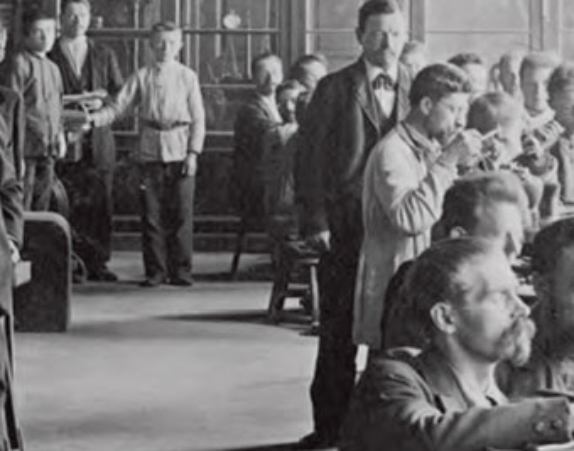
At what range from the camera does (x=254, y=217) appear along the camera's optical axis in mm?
13558

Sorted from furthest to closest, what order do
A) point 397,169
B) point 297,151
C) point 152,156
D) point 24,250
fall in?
point 152,156 > point 24,250 > point 297,151 > point 397,169

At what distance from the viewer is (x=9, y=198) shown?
619 centimetres

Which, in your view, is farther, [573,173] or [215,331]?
[215,331]

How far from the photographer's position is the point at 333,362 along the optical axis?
713 centimetres

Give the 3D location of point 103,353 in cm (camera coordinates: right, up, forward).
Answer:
(-86, -61, 976)

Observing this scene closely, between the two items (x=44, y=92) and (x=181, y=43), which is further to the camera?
(x=181, y=43)

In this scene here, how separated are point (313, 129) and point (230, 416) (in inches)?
56.3

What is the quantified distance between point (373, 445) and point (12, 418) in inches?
150

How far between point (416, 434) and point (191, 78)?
32.0 ft

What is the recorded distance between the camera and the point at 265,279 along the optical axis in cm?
1323

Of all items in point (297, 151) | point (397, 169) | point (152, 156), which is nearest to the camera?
point (397, 169)

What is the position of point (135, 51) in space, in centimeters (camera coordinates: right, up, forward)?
(-110, 126, 1505)

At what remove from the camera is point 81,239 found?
1310cm

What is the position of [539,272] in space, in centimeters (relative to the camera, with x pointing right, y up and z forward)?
(50, -9, 404)

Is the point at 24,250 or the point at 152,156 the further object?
the point at 152,156

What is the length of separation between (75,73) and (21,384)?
463cm

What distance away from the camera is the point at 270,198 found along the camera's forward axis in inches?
463

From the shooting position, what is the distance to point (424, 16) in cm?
1518

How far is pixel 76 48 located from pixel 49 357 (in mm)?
3942

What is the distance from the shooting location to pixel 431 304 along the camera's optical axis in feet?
11.3

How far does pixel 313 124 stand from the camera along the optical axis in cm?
713

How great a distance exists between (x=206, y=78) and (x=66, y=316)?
189 inches
